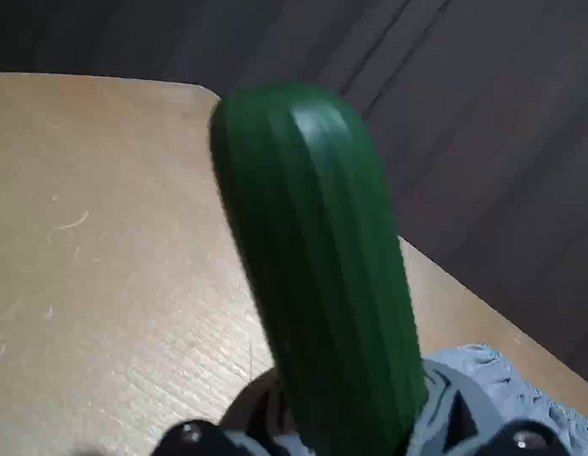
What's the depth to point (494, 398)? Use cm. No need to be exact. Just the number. 27
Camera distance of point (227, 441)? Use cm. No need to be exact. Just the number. 8
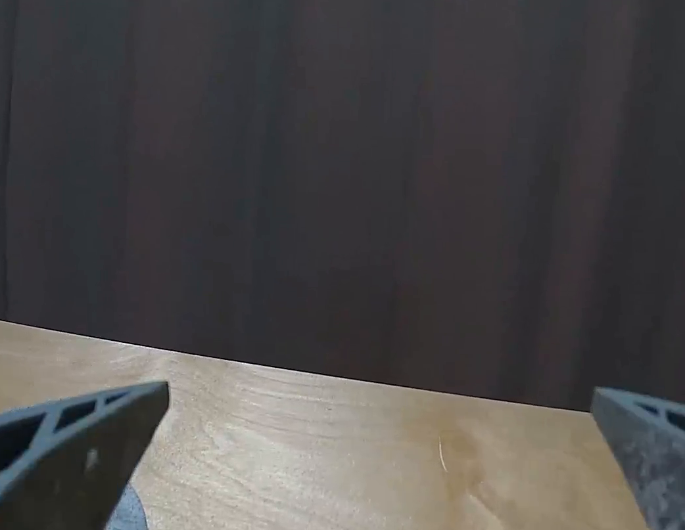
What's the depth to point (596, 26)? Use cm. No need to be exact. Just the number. 91
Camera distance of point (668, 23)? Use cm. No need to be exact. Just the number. 90
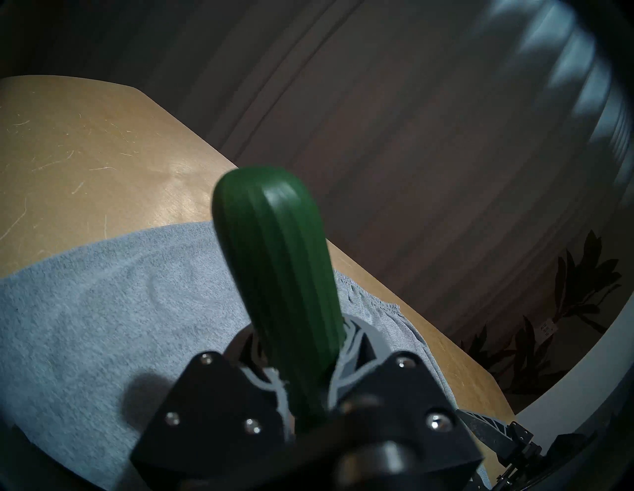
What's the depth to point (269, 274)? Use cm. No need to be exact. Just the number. 7
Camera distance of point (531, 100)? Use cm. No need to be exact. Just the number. 89
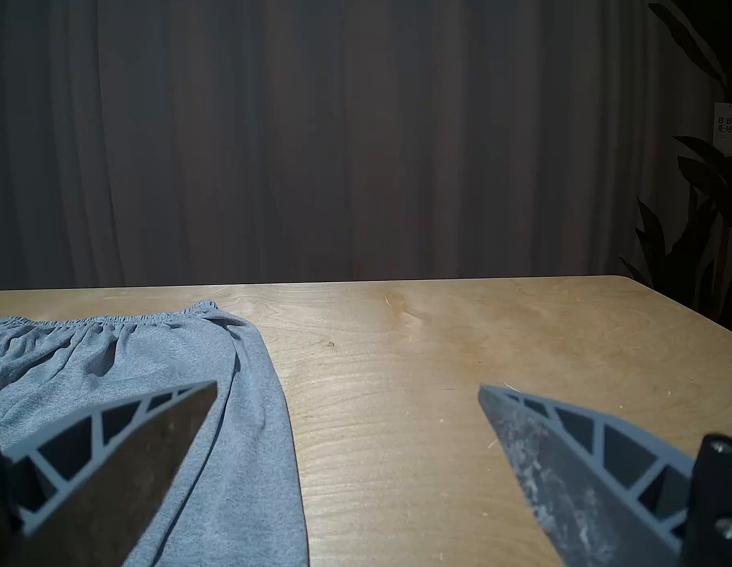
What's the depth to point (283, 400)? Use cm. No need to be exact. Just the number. 26
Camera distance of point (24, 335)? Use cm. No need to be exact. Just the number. 33
